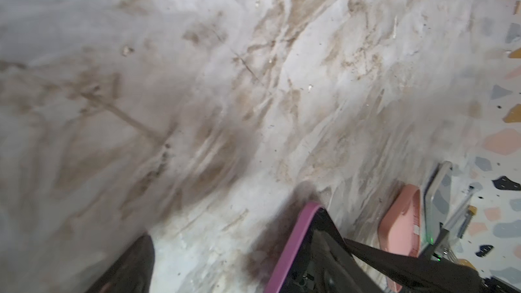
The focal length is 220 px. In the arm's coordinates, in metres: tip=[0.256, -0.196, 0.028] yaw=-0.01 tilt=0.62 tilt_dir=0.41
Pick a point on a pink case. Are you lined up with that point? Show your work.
Pink case: pixel (291, 249)
Spot straight below the gripper: (206, 221)
Gap right in the picture: about 0.050 m
Gap up in the picture: about -0.030 m
Picture right, in the arm's axes = (cos(yaw), sin(yaw)) = (cos(-0.01), sin(-0.01)) = (1.000, -0.010)
Picture up, in the arm's axes = (-sin(yaw), cos(yaw)) = (0.010, 1.000)
Move = gap right * picture right + gap up * picture up = 0.050 * (1.000, -0.010) + (-0.030) * (0.010, 1.000) = (0.050, -0.030) m
New position = tip + move = (0.256, -0.196) + (0.050, -0.030) = (0.306, -0.226) m
Distance to move = sqrt(0.050^2 + (-0.030)^2) = 0.058 m
Lined up (within 0.02 m)? 0.058 >= 0.02, so no
